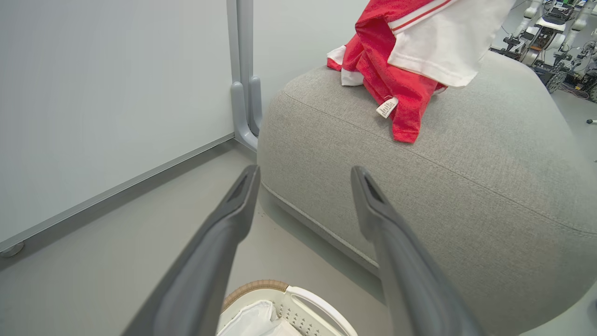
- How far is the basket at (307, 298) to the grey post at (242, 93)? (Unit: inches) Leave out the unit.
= 22.4
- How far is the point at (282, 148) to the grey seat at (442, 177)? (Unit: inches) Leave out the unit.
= 10.4
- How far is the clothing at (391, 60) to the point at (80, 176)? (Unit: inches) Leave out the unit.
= 24.4
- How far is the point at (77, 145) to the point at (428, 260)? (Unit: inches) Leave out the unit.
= 23.4
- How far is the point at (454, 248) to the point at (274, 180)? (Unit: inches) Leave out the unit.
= 13.1
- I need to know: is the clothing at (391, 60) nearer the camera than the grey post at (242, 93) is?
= yes
